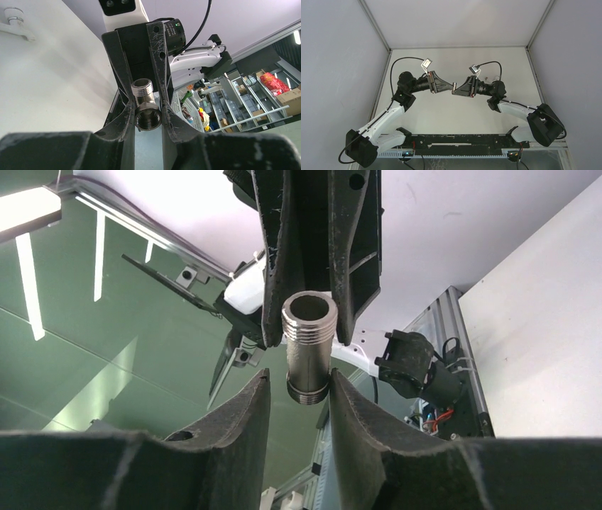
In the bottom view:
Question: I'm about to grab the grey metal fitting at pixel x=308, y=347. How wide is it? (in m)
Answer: 0.016 m.

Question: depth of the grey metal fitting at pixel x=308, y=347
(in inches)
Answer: 4.3 in.

